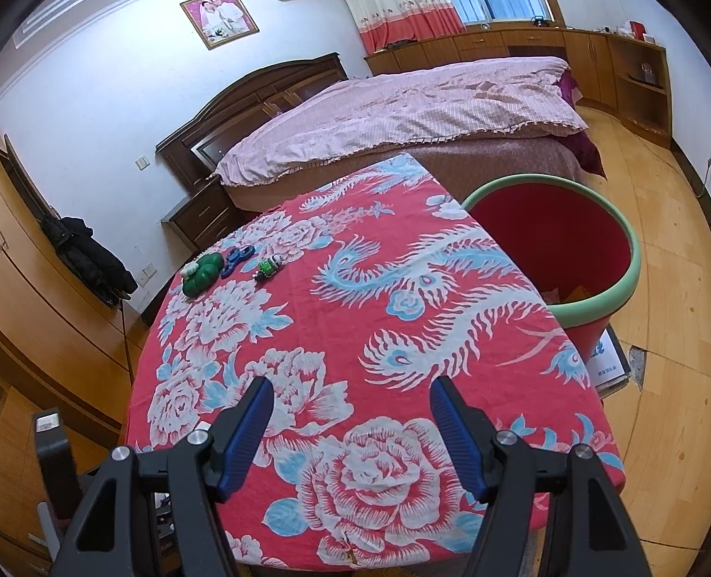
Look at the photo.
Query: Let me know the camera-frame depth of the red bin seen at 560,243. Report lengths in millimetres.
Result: roughly 362 mm
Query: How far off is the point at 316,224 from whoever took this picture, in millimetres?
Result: roughly 427 mm
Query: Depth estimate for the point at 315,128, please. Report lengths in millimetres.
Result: roughly 1428 mm
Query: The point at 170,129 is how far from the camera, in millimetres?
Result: roughly 1582 mm
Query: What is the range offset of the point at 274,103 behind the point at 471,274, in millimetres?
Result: roughly 1801 mm
